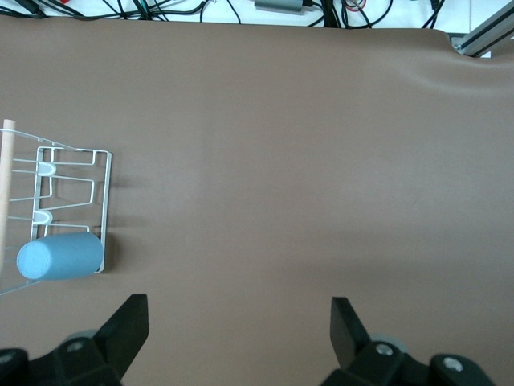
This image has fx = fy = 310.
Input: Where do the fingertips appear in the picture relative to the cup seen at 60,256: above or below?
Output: Below.
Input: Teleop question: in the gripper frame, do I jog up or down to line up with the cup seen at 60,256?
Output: Down.
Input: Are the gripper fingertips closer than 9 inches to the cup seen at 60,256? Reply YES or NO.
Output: NO.
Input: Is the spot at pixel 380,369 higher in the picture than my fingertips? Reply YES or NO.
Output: NO.
